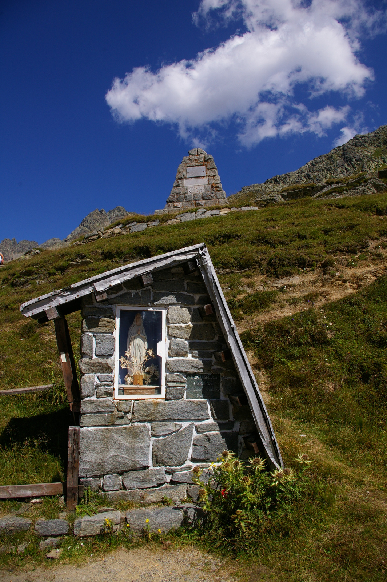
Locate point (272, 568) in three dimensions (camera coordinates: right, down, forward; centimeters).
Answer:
(86, 301, 365)

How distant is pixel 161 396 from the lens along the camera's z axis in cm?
477

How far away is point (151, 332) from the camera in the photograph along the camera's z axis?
16.5ft

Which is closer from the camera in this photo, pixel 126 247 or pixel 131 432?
pixel 131 432

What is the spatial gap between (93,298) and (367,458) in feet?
15.5

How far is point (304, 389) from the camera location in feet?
21.9

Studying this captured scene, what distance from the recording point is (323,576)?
3.46m

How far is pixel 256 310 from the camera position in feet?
30.6

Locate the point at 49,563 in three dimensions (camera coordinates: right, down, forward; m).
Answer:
(-1.69, 3.20, 3.95)

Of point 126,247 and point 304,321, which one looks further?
point 126,247

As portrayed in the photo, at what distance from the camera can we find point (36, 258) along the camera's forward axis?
15.8 meters

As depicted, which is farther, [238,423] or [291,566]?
[238,423]

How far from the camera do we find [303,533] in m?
3.94

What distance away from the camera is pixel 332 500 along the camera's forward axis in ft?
14.1

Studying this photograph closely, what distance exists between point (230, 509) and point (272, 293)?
252 inches

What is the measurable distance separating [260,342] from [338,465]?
3.53 meters

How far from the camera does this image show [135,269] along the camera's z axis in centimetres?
477

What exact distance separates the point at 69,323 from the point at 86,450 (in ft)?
21.4

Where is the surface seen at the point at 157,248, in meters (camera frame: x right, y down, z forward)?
(-1.41, -1.67, 13.23)

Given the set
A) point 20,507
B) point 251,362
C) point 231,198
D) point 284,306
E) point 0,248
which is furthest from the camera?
point 0,248

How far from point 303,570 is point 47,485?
3.35m

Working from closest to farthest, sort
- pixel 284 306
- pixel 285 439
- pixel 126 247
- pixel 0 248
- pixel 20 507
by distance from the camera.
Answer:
pixel 20 507
pixel 285 439
pixel 284 306
pixel 126 247
pixel 0 248

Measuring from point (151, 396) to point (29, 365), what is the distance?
17.2ft
